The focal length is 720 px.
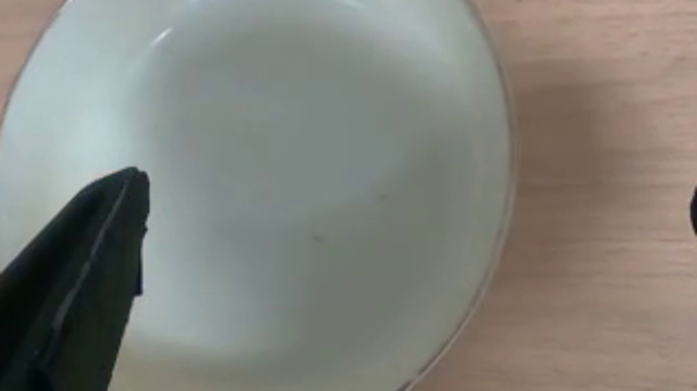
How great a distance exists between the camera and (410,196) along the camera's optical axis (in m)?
0.206

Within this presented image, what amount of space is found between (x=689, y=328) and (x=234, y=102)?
5.66 inches

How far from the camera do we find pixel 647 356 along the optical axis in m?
0.182

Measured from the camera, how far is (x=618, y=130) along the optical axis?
0.644 ft

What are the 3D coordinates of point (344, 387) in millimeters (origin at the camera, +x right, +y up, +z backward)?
(-1, -52, -195)

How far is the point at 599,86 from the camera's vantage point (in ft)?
0.657

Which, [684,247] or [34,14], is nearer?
[684,247]

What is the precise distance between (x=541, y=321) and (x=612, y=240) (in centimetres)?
2.9

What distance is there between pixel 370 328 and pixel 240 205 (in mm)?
54

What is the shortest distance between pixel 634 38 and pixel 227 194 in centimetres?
12.6

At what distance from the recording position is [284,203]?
21.6 cm

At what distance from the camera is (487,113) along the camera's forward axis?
0.647 feet

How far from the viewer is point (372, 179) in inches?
8.28

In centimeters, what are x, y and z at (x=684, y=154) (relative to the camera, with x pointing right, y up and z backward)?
(9.0, 1.1, -19.0)

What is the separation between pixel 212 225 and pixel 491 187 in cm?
8.4

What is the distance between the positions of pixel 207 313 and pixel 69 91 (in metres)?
0.076

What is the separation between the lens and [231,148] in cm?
22.3

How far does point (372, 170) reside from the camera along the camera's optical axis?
0.692ft

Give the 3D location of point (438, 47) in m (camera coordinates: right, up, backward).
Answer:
(0.026, 0.042, -0.206)
